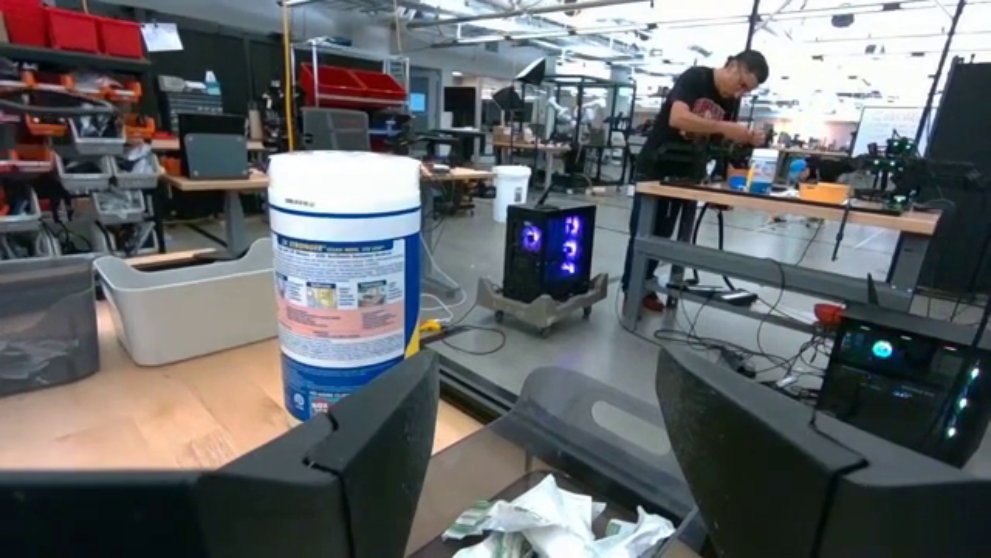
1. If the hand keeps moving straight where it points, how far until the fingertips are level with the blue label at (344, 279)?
0.23 metres
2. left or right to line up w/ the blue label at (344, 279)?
left
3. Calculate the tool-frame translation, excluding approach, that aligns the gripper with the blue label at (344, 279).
0.11 metres to the left, then 0.07 metres down
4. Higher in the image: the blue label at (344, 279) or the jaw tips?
the blue label at (344, 279)
